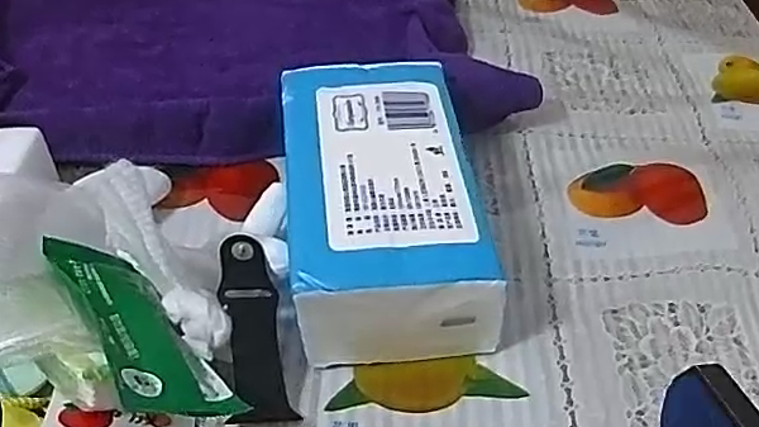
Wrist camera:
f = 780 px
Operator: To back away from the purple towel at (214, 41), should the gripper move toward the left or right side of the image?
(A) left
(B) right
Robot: B
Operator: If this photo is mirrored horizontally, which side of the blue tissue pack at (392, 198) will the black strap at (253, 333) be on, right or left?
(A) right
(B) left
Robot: A
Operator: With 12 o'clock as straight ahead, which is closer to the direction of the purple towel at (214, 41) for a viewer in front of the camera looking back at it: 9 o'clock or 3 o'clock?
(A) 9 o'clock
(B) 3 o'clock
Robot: B
